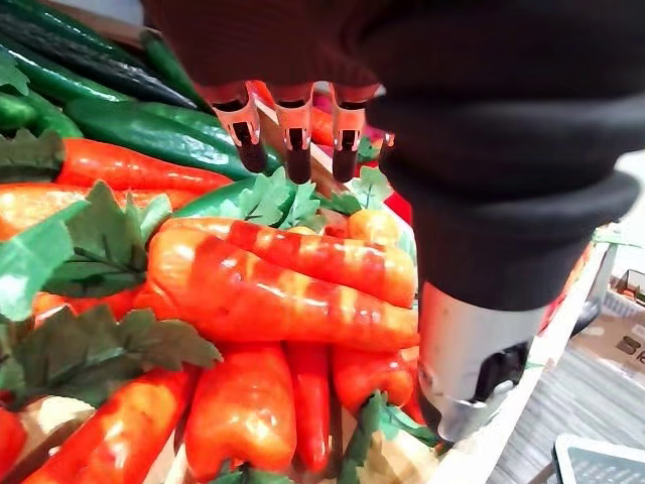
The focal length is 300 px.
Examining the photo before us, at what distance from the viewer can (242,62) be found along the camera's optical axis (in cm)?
8.0

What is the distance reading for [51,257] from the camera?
0.068 metres

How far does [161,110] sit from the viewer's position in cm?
30.6

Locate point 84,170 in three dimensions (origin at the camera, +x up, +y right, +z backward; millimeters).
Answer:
(56, -171, -212)

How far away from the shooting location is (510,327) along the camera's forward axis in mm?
66

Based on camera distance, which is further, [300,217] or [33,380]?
[300,217]

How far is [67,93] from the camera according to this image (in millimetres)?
297

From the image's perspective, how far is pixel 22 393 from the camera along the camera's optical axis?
0.105 m

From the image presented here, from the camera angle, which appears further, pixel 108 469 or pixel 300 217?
pixel 300 217

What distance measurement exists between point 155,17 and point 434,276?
0.291ft

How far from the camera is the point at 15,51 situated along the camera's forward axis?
0.278 metres

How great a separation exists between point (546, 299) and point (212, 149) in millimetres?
301

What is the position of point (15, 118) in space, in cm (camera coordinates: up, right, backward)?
(10.2, -24.2, -23.1)

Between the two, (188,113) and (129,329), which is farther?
(188,113)

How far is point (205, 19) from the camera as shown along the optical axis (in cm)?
6.8

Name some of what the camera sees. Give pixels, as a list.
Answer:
- glossy carrot (303, 292)

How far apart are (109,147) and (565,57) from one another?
27.9 centimetres

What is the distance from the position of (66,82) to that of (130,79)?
2.33 inches
